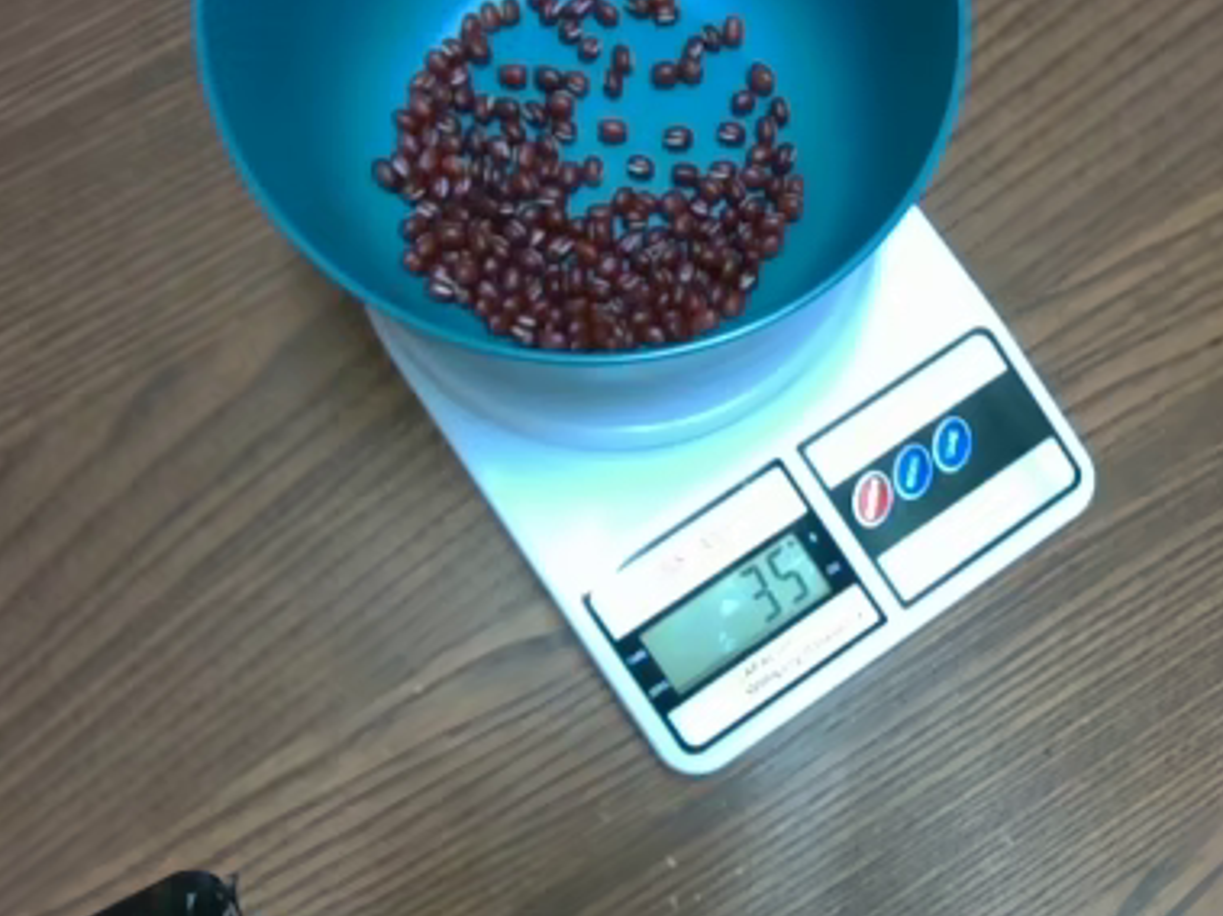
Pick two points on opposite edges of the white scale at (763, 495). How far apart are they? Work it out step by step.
Real size ≈ 15.0 cm
Edges: (527, 555), (960, 268)
Size in pixels = √((960 − 527)² + (555 − 268)²) = 519 px
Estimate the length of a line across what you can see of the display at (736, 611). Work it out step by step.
Real size ≈ 5.2 cm
Edges: (658, 667), (811, 560)
Size in pixels = √((811 − 658)² + (667 − 560)²) = 187 px
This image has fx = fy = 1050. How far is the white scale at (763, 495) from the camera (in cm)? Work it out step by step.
Distance from the camera = focal length × real size / size in pixels = 1050 × 15.0 / 519 = 30.3 cm
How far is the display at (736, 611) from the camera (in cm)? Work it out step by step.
Distance from the camera = focal length × real size / size in pixels = 1050 × 5.2 / 187 = 29.2 cm
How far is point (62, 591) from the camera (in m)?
0.30
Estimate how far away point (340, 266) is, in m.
0.22
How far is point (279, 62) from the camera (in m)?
0.24
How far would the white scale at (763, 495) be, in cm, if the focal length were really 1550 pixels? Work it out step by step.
Distance from the camera = focal length × real size / size in pixels = 1550 × 15.0 / 519 = 44.8 cm
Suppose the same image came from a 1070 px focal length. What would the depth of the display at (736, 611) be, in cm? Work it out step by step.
Distance from the camera = focal length × real size / size in pixels = 1070 × 5.2 / 187 = 29.8 cm
